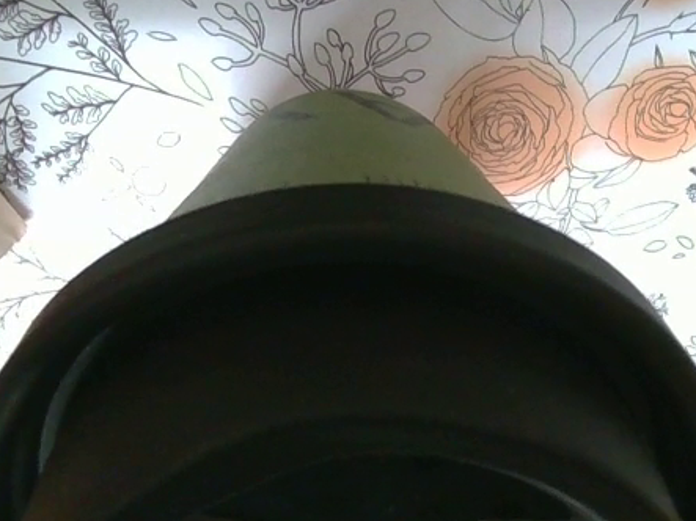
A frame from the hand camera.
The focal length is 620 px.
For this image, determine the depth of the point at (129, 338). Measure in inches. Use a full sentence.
The distance between the lens and the point at (129, 338) is 2.5 inches.
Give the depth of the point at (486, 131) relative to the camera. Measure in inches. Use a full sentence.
The z-distance from the camera to the point at (486, 131) is 6.4 inches.
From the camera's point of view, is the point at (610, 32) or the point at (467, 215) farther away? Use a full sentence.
Seen from the camera, of the point at (467, 215) and the point at (610, 32) the further one is the point at (610, 32).
